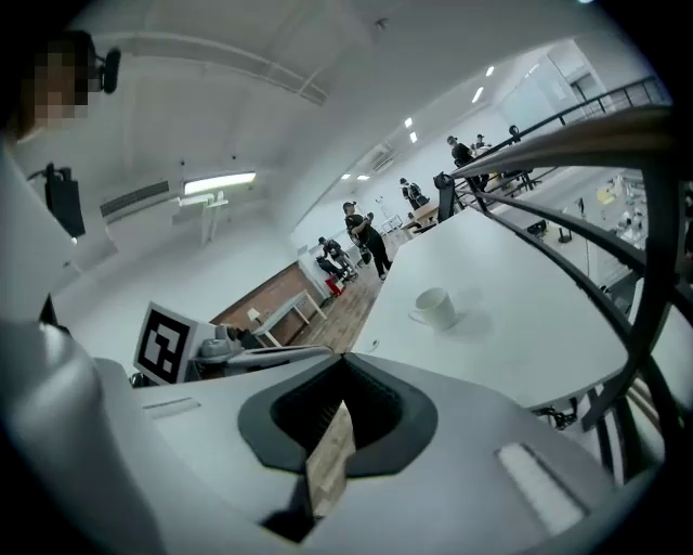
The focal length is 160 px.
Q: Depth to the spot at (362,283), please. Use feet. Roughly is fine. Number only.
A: 13
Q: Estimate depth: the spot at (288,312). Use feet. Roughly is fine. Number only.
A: 12
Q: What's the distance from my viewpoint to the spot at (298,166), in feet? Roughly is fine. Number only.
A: 10
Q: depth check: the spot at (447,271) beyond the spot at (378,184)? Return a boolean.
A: False
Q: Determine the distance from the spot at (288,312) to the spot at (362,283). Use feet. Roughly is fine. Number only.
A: 6
